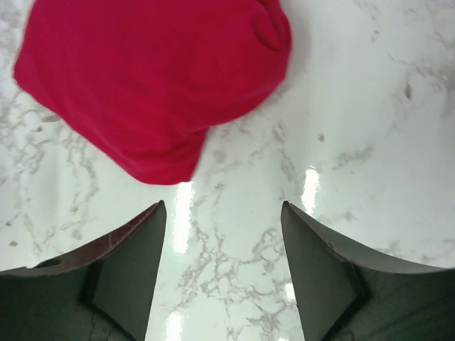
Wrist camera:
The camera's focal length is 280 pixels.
the crimson red t-shirt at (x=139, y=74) distance from fingertips (inches) = 6
